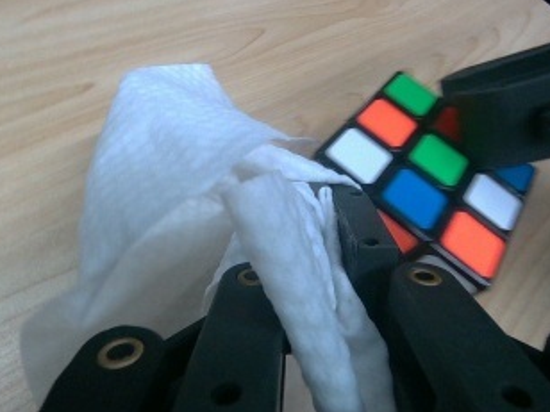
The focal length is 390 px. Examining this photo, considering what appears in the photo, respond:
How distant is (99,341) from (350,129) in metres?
0.084

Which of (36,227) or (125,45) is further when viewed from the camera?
(125,45)

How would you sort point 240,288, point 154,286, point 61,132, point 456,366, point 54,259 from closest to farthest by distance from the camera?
1. point 456,366
2. point 240,288
3. point 154,286
4. point 54,259
5. point 61,132

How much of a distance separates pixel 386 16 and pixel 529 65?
6.12 inches

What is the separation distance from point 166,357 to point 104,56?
0.518 ft

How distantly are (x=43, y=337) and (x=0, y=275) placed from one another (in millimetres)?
33

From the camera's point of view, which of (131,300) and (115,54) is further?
(115,54)

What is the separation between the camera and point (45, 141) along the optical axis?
5.75 inches

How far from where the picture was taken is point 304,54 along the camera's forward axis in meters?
0.213

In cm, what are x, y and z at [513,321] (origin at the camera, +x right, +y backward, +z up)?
(9.9, -15.9, -4.8)

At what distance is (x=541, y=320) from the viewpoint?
163 millimetres

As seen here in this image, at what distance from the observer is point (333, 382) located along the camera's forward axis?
62mm

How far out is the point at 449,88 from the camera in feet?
0.424

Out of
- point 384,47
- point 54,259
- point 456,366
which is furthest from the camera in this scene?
point 384,47

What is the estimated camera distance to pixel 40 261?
124 millimetres

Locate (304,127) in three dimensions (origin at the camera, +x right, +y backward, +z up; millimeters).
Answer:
(14, -184, 37)

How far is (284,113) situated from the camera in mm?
186

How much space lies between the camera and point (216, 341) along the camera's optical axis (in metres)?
0.059

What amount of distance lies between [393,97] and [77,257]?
0.115 meters

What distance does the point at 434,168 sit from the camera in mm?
110

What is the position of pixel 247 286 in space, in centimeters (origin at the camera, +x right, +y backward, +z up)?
(-0.5, -7.4, -1.5)

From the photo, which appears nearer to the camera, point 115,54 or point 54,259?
point 54,259

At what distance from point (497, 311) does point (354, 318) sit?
11.8 centimetres
